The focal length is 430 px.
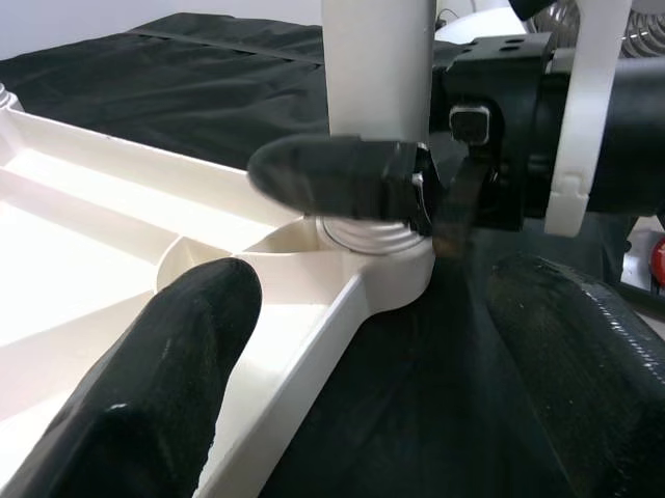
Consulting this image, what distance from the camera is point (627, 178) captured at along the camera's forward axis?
0.368 ft

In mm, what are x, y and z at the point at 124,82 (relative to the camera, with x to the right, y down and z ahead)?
(-245, -193, 482)

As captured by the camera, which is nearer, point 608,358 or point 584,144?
point 608,358

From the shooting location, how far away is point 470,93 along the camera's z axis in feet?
0.421

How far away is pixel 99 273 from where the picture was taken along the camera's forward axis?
0.225 m

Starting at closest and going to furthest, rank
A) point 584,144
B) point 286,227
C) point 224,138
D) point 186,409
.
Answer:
1. point 186,409
2. point 584,144
3. point 286,227
4. point 224,138

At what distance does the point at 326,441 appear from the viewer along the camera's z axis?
15.2 centimetres

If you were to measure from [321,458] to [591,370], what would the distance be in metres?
0.108

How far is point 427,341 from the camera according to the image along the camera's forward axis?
0.180 meters

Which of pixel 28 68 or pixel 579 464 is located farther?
pixel 28 68

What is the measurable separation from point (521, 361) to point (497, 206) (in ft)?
0.221

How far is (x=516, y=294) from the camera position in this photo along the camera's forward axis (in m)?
0.083

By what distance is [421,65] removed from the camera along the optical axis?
13.8 centimetres

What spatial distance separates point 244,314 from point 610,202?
105 millimetres

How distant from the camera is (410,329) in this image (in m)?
0.186

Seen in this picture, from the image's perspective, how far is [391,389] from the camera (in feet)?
0.543

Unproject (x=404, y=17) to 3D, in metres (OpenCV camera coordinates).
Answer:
(0.021, -0.072, 0.130)

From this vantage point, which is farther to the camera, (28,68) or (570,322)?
(28,68)

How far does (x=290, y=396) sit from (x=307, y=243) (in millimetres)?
81

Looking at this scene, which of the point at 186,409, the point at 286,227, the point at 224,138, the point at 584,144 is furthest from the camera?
the point at 224,138

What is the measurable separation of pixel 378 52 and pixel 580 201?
76 mm

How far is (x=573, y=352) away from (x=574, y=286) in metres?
0.012

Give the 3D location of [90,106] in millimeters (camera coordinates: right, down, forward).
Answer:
(-254, -149, 433)
